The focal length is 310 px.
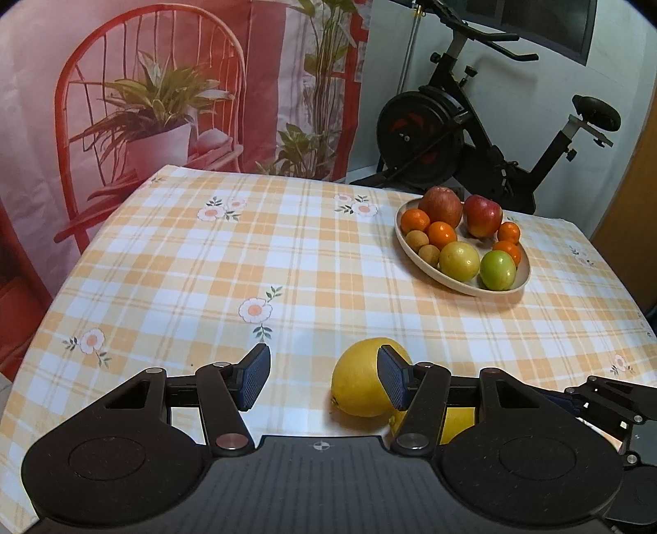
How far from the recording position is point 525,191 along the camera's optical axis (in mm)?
1004

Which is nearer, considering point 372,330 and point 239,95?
point 372,330

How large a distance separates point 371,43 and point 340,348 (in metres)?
1.463

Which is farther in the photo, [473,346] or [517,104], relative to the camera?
[517,104]

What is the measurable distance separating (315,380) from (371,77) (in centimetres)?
150.2

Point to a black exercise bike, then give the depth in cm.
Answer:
(463, 127), 110.0 cm

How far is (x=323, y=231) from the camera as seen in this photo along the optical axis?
37.9 cm

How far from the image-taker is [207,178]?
46.4 cm

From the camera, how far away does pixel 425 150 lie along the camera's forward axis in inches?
49.55

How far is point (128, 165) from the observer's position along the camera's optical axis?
448mm

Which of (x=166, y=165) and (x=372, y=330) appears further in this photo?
(x=166, y=165)

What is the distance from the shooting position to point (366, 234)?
0.385 metres

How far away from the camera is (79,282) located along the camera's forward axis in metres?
0.274

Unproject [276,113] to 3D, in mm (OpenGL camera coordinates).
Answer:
(-116, 414, -687)

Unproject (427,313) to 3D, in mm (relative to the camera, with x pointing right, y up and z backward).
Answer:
(107, -36, -301)

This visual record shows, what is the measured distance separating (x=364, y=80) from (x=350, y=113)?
52.7cm

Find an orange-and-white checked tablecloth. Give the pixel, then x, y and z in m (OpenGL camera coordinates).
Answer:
(313, 254), at (-0.010, 0.026, -0.346)

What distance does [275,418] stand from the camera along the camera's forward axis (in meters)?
0.211

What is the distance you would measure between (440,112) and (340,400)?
130.0cm
